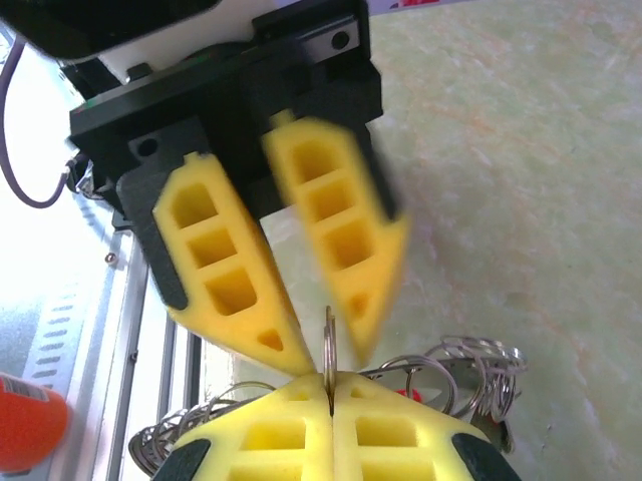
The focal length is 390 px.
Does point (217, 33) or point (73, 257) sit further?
point (73, 257)

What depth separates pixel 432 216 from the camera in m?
0.347

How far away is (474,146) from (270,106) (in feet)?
1.103

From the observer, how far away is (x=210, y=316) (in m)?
0.093

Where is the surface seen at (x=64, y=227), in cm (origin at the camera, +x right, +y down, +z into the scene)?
(-25.3, -1.3, 37.7)

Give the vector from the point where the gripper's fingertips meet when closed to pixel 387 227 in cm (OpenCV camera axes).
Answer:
(1.4, -4.0, 0.4)

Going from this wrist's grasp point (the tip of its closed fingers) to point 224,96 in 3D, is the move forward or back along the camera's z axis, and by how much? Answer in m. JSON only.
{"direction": "forward", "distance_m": 0.018}

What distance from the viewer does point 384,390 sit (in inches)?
3.17

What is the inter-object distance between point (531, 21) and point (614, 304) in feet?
1.325

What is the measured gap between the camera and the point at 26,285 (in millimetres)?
346

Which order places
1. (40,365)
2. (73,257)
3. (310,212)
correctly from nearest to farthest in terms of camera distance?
(310,212) → (40,365) → (73,257)

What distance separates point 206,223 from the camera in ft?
0.322

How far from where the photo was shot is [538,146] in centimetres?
38.3

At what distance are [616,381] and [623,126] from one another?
267 millimetres

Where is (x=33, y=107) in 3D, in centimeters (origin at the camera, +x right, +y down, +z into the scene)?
(-37.5, -17.3, 50.0)

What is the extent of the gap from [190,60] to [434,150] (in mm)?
319

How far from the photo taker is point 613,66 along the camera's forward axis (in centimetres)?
44.2

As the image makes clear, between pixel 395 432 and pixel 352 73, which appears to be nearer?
pixel 395 432

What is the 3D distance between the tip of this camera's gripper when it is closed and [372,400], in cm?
1.9

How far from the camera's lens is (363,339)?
92 millimetres

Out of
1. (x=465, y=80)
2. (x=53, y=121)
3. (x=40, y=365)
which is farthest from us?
(x=53, y=121)

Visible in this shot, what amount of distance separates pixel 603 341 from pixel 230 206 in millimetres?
295

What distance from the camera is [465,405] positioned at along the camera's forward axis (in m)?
0.243

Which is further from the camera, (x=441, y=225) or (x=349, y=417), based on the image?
(x=441, y=225)

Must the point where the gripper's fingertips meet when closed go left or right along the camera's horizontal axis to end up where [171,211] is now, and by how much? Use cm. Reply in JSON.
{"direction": "left", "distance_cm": 4.1}

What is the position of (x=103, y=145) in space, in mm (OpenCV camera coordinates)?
(-62, -27, 109)

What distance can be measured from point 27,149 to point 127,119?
46.6 cm
